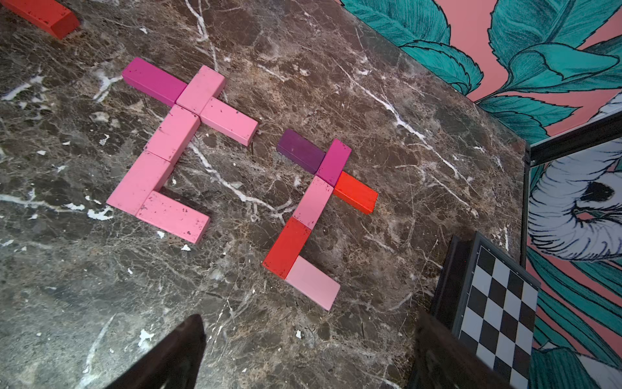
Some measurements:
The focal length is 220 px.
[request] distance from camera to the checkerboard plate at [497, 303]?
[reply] 29 cm
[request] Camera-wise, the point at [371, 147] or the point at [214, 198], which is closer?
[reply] the point at [214, 198]
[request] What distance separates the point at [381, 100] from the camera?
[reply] 37 cm
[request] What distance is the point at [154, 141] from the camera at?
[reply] 23 cm
